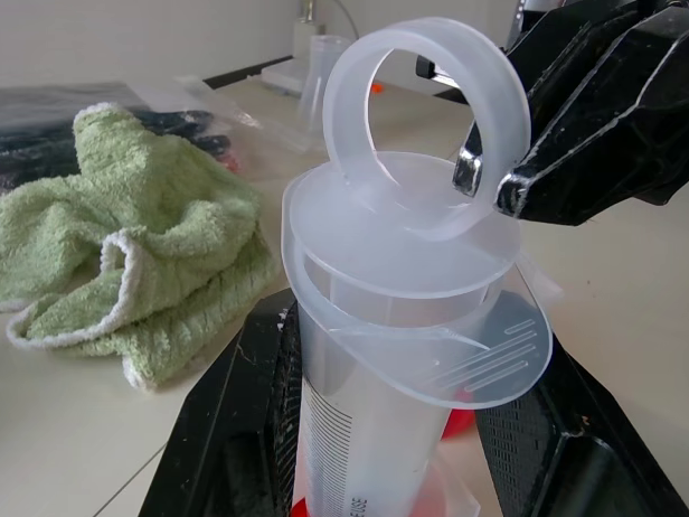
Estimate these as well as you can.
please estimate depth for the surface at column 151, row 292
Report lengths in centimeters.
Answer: 27.8
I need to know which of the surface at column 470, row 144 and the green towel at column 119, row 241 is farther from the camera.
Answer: green towel at column 119, row 241
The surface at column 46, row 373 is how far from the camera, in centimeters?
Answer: 27.5
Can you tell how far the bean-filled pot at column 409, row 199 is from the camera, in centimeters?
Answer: bean-filled pot not found
